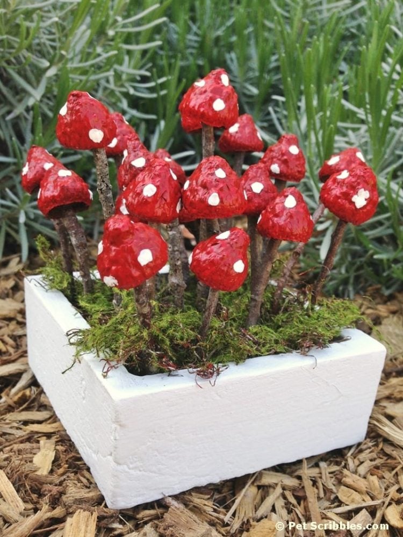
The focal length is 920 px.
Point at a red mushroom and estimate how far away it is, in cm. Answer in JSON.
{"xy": [162, 210], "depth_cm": 36.8}
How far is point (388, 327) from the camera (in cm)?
54.1
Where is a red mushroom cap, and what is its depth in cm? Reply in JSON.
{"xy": [129, 252], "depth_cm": 34.6}
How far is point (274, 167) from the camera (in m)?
0.42
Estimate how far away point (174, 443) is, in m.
0.39
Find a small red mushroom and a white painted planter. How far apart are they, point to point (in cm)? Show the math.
Small red mushroom: pixel (347, 208), depth ≈ 39.8 cm
White painted planter: pixel (197, 419), depth ≈ 39.1 cm
Offset in the image plane ≈ 11.1 cm
Depth offset = 39.8 − 39.1 = 0.7 cm
Straight-line distance = √(offset in the image plane² + depth offset²) = √(11.1² + 0.7²) = 11.1 cm
